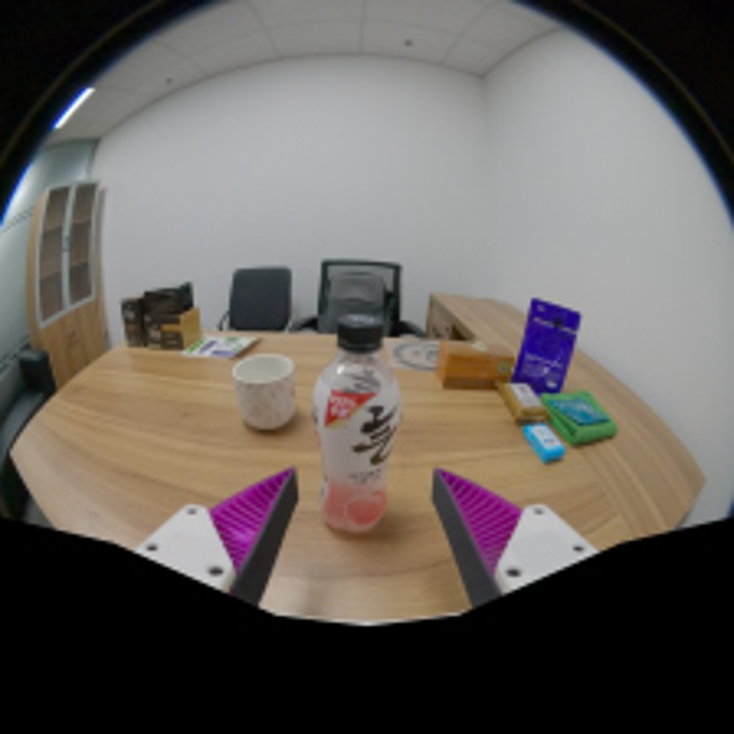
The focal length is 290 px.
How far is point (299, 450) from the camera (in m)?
0.37
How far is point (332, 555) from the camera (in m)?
0.23
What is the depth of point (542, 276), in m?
1.13
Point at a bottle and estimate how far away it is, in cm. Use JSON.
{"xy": [355, 394], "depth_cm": 18.4}
